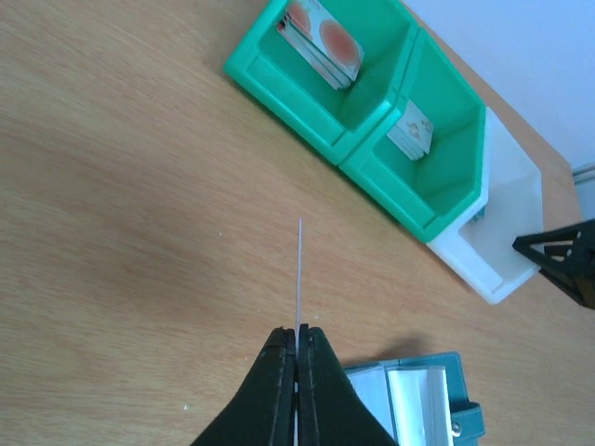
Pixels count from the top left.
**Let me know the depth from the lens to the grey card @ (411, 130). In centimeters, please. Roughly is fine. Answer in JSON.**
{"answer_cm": 41}

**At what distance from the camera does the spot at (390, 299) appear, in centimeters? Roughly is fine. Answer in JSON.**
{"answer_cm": 34}

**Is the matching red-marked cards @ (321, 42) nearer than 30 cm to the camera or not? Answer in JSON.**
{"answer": false}

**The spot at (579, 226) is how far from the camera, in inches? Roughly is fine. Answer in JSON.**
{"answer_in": 14}

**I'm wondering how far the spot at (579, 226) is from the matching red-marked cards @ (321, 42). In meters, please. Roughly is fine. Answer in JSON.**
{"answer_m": 0.30}

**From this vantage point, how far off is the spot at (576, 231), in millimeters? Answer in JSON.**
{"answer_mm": 345}

